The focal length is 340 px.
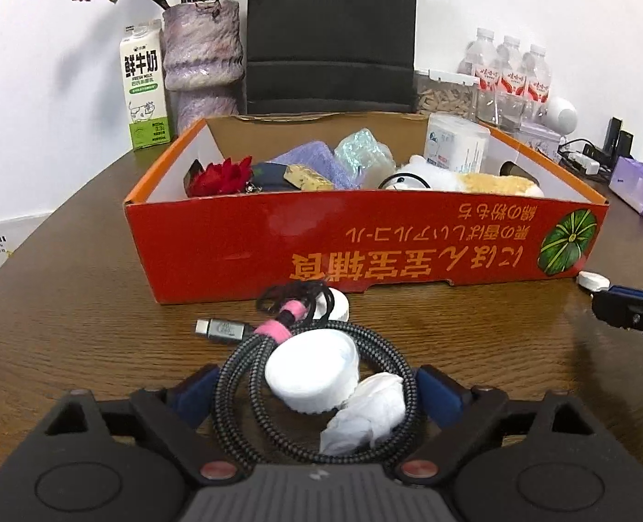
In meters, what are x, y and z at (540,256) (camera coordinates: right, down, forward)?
(0.157, -0.006, 0.211)

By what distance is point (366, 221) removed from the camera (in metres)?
0.178

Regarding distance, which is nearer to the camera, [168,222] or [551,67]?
[168,222]

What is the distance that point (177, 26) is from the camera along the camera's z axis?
0.404 m

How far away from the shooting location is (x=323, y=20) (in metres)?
0.425

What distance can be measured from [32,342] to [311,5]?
0.532 meters

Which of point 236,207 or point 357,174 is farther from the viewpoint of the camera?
point 357,174

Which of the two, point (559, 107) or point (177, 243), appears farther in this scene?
point (559, 107)

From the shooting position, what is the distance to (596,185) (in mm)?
469

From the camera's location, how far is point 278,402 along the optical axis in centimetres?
14.6

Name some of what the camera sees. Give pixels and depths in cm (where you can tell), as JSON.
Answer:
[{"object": "coiled black braided cable", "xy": [258, 400]}, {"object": "white bottle cap", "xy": [311, 374], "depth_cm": 13.4}, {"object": "red cardboard box", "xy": [369, 248], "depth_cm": 19.0}, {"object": "crumpled tissue", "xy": [367, 413], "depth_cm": 12.2}]

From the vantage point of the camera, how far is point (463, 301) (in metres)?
0.209

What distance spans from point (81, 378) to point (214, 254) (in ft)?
0.352

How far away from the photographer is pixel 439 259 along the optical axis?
20.1 centimetres

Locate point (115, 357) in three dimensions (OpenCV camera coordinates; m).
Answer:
(-0.118, 0.053, 0.166)

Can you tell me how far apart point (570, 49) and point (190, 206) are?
0.809m

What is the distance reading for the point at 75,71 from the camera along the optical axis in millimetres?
514

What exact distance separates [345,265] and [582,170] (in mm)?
609
